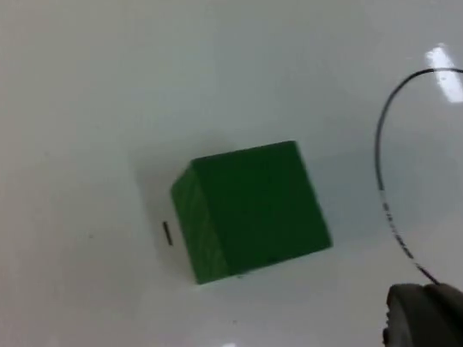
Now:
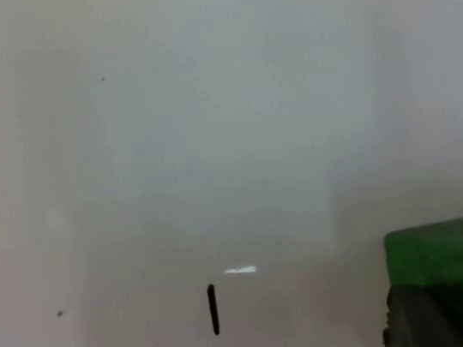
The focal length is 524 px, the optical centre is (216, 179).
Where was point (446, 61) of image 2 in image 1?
[286, 107]
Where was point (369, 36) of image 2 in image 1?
[242, 97]
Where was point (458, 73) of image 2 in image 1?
[293, 112]
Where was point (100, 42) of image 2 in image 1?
[102, 110]
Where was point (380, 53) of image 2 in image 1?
[248, 105]
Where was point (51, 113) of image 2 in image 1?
[80, 145]
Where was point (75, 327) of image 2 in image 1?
[100, 249]
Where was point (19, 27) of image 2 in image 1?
[61, 106]
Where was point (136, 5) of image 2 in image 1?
[118, 91]
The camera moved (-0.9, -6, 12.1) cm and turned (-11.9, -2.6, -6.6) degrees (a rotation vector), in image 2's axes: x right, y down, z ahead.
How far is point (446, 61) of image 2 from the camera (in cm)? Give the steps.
Match in image 1: (286, 107)
Lens distortion: small
With the camera's turn undone = (286, 107) rotated by (11.9, 2.6, 6.6) degrees = (329, 1)
Shift in x = 329 - 446 = -117 px
Pixels from centre = 329 - 216 = 113 px
Depth = (focal length * move right - pixels from centre * move ahead) / shift = (524 * (-0.9) - 113 * 12.1) / (-117) = (-471.6 - 1367.3) / (-117) = -1838.9 / (-117) = 15.7 cm
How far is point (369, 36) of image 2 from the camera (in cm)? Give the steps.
Match in image 1: (242, 97)
Lens distortion: small
With the camera's turn undone = (242, 97) rotated by (11.9, 2.6, 6.6) degrees = (284, -15)
Shift in x = 284 - 369 = -85 px
Pixels from centre = 284 - 216 = 68 px
Depth = (focal length * move right - pixels from centre * move ahead) / shift = (524 * (-0.9) - 68 * 12.1) / (-85) = (-471.6 - 822.8) / (-85) = -1294.4 / (-85) = 15.2 cm
